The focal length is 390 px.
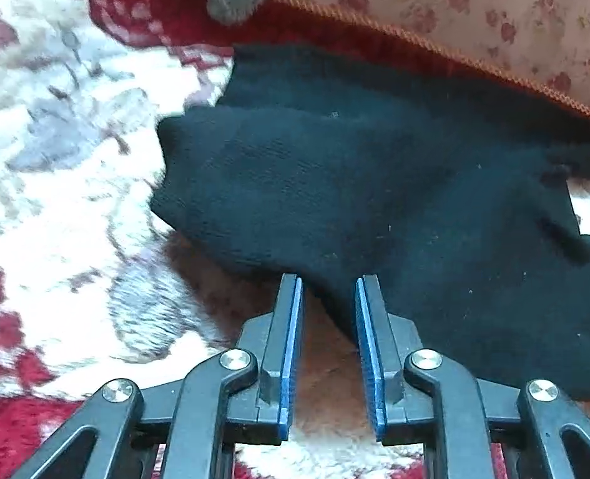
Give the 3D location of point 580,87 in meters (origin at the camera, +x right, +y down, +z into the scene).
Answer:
(0.336, -0.173, 0.335)

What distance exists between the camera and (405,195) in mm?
190

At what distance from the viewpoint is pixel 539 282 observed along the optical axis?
18.8 cm

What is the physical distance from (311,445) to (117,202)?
168 mm

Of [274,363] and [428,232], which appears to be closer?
[274,363]

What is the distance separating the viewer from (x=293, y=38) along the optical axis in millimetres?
364

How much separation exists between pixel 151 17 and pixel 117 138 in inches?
8.28

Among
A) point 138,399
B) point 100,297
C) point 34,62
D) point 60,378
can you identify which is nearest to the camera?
point 138,399

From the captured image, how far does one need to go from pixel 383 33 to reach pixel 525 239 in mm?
276

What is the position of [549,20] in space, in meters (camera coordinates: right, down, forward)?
(0.286, -0.242, 0.311)

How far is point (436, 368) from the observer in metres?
0.08

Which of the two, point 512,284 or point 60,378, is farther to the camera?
point 512,284

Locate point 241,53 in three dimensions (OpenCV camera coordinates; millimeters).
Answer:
(-49, -163, 309)

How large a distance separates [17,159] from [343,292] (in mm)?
258

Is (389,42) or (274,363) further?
(389,42)

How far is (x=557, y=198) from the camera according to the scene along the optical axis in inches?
8.85

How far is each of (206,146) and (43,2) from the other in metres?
0.31

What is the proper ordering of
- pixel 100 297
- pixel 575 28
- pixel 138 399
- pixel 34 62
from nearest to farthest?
pixel 138 399 < pixel 100 297 < pixel 34 62 < pixel 575 28

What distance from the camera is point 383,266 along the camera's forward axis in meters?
0.17

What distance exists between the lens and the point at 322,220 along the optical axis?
0.16 m

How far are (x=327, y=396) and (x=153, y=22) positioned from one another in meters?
0.41

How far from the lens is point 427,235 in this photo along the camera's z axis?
0.19 metres

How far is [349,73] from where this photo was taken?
0.30m
